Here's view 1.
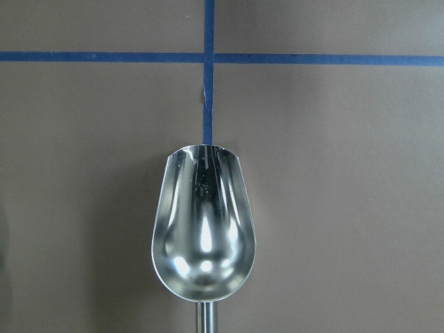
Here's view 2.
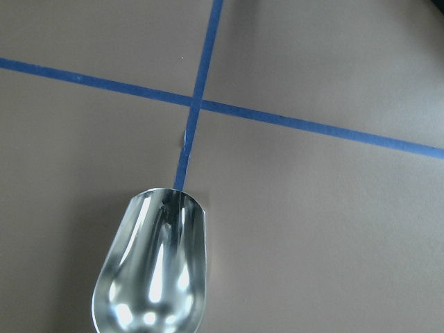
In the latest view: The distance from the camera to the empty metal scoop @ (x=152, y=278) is 296 millimeters.
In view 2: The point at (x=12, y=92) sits 317 millimeters from the camera.
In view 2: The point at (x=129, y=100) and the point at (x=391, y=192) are 283 millimeters apart.
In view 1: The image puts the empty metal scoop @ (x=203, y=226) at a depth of 314 millimeters.
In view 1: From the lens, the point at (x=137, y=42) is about 332 millimeters away.
